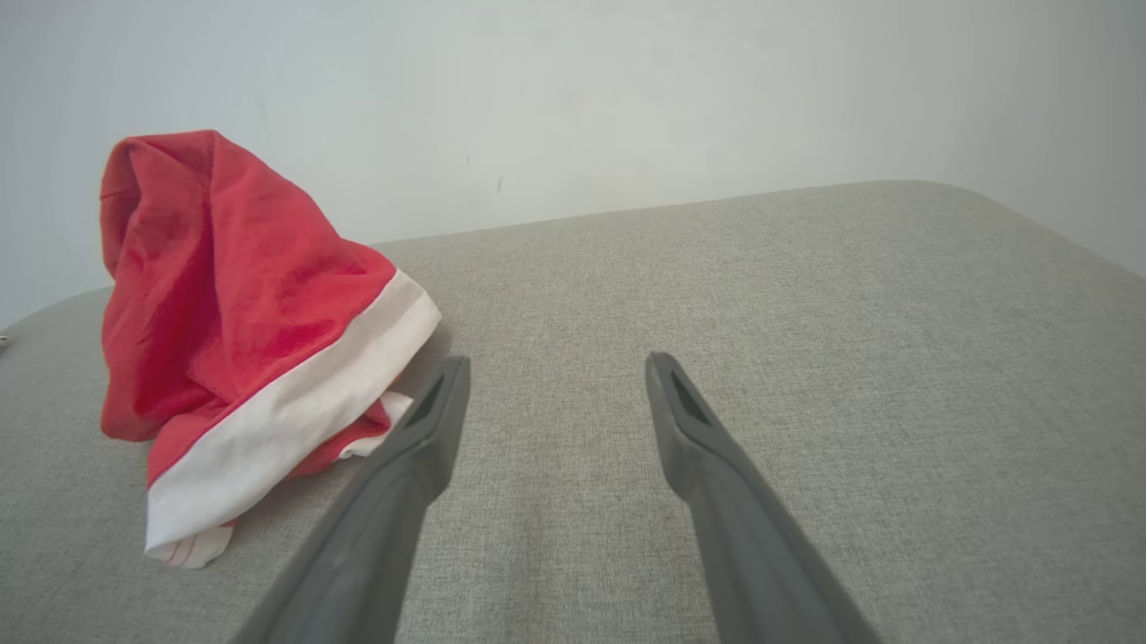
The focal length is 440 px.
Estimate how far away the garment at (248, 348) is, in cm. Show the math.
Real span ~ 14.2 cm
Opposite edges: (103, 349), (418, 348)
Apparent span = sqrt((418 - 103)**2 + (349 - 348)**2) = 315 px
Depth = focal length * real span / apparent span = 440 * 14.2 / 315 = 19.8 cm
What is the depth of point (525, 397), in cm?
22.2
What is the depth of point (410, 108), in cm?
52.4
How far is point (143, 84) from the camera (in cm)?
50.9
